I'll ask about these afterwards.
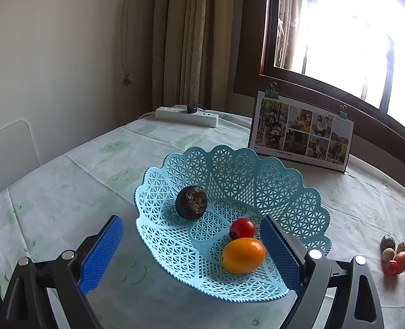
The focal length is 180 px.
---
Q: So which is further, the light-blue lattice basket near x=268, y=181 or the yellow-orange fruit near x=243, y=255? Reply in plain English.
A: Of the light-blue lattice basket near x=268, y=181 and the yellow-orange fruit near x=243, y=255, the camera is farther from the light-blue lattice basket.
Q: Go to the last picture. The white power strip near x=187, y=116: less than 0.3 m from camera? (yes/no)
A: no
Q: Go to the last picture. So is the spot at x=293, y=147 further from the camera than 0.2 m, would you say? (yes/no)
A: yes
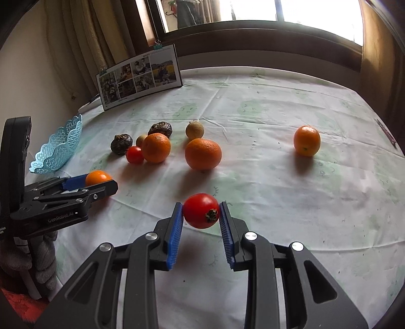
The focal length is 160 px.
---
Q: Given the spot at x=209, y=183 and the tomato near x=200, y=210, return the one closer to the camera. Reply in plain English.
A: Between the tomato near x=200, y=210 and the spot at x=209, y=183, the nearer to the camera turns out to be the tomato near x=200, y=210.
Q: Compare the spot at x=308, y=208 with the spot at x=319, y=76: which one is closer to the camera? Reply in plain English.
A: Of the spot at x=308, y=208 and the spot at x=319, y=76, the one in front from the camera's view is the spot at x=308, y=208.
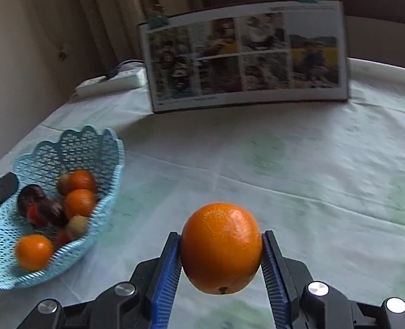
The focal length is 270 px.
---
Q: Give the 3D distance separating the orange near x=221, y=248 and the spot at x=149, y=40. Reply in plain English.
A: Taking depth into account, the orange near x=221, y=248 and the spot at x=149, y=40 are 0.352 m apart.
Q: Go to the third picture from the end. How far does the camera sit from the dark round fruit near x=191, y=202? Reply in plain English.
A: Looking through the camera, the dark round fruit near x=191, y=202 is about 0.201 m away.
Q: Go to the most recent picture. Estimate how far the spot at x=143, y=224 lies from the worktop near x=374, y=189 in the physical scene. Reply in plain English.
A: The estimated distance from the spot at x=143, y=224 to the worktop near x=374, y=189 is 0.216 m.
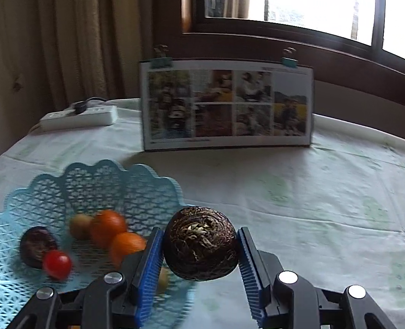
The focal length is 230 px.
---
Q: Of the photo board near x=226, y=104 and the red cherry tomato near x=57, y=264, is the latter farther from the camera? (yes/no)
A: no
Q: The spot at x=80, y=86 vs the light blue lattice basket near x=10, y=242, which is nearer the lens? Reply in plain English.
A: Looking at the spot at x=80, y=86 and the light blue lattice basket near x=10, y=242, the camera sits closer to the light blue lattice basket near x=10, y=242.
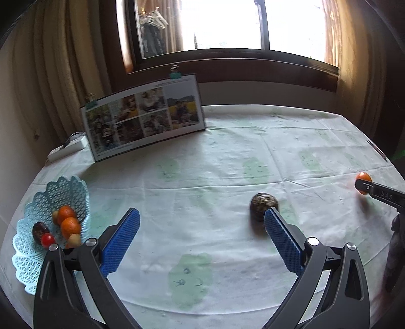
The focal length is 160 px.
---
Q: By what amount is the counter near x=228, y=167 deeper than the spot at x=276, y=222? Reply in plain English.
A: From the camera, the counter near x=228, y=167 is more distant than the spot at x=276, y=222 by 0.176 m.
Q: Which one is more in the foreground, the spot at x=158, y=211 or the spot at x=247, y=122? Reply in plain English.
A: Depth-wise, of the spot at x=158, y=211 and the spot at x=247, y=122, the nearer is the spot at x=158, y=211.
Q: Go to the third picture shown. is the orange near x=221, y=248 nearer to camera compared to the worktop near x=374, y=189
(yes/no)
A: yes
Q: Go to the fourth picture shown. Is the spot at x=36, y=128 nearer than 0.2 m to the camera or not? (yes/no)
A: no
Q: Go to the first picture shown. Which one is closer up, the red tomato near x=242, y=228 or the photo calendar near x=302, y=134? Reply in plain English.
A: The nearer to the camera, of the red tomato near x=242, y=228 and the photo calendar near x=302, y=134, is the red tomato.
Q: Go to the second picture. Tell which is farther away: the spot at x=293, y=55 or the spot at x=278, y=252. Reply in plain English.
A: Of the spot at x=293, y=55 and the spot at x=278, y=252, the one farther from the camera is the spot at x=293, y=55.
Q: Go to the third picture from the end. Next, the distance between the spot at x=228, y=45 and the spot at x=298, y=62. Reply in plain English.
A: The distance from the spot at x=228, y=45 to the spot at x=298, y=62 is 0.098 m.
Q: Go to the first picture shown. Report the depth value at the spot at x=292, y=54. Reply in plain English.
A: The camera sees the spot at x=292, y=54 at a depth of 0.782 m.
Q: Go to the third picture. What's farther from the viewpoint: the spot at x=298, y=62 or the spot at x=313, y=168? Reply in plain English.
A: Between the spot at x=298, y=62 and the spot at x=313, y=168, the object deeper in the scene is the spot at x=298, y=62.
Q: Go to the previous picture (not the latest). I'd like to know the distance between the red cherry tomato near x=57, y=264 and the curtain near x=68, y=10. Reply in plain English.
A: The actual distance between the red cherry tomato near x=57, y=264 and the curtain near x=68, y=10 is close to 0.792 m.
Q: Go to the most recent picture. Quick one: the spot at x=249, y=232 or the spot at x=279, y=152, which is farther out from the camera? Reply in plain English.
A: Between the spot at x=279, y=152 and the spot at x=249, y=232, the object deeper in the scene is the spot at x=279, y=152.
